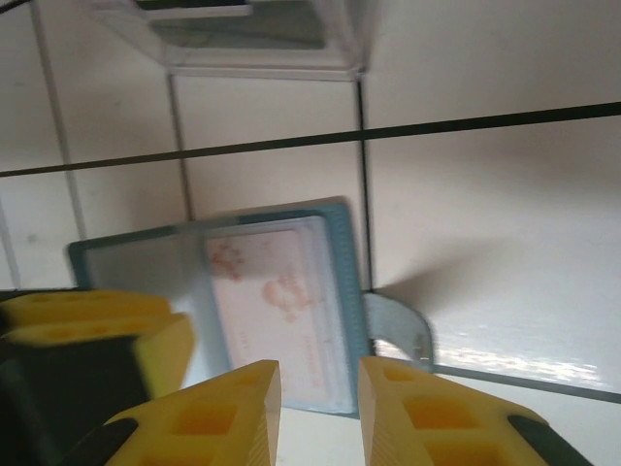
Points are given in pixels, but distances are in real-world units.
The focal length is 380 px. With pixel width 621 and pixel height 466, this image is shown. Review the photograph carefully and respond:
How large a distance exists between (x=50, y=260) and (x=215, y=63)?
203mm

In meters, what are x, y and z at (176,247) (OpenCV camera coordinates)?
(-0.076, 0.006, 0.217)

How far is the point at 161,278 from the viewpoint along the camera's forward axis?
0.745 ft

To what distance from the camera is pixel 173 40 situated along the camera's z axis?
18.5cm

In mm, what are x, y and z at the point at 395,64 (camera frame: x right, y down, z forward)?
(32, -65, 144)

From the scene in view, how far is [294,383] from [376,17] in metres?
0.17

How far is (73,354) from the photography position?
112mm

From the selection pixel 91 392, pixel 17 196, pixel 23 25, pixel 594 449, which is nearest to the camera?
pixel 91 392

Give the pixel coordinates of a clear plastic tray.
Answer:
(340, 53)

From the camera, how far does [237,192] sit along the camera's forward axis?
0.19 meters

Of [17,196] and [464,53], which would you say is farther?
[17,196]

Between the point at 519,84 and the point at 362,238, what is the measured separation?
0.263ft

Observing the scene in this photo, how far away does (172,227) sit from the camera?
216mm

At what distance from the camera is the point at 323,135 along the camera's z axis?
163 millimetres

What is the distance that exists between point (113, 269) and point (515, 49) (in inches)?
9.62

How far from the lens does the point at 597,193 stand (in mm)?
125

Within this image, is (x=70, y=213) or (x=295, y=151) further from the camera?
(x=70, y=213)

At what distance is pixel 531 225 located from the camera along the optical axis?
13.6 centimetres
